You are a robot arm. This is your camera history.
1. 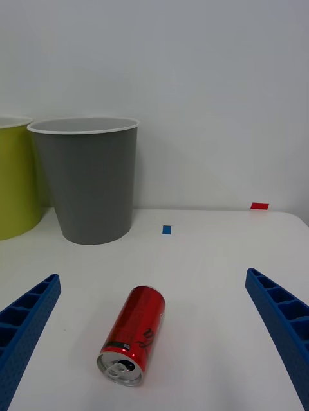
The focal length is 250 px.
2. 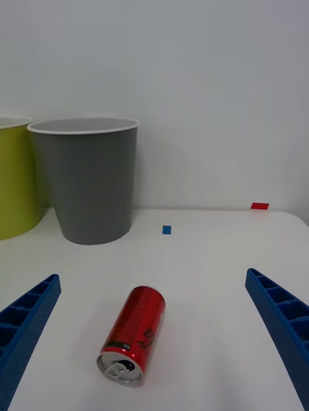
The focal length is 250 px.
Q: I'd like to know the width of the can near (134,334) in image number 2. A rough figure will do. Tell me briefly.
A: Best guess: 5 cm.
